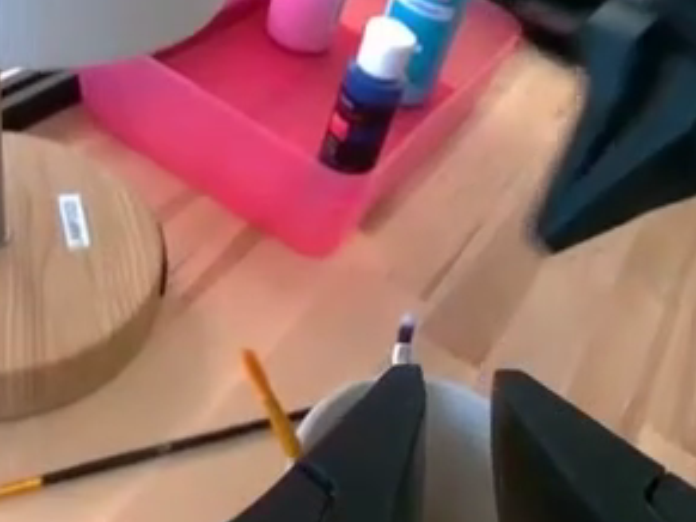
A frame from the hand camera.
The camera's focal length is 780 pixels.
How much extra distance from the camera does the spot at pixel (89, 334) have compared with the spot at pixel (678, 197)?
1.8 inches
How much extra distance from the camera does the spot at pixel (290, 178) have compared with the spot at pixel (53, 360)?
3.5 inches
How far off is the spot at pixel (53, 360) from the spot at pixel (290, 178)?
5.7 inches
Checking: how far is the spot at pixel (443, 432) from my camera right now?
9.8 inches
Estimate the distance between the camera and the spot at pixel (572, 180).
10.4 inches
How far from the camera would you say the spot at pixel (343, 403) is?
9.1 inches
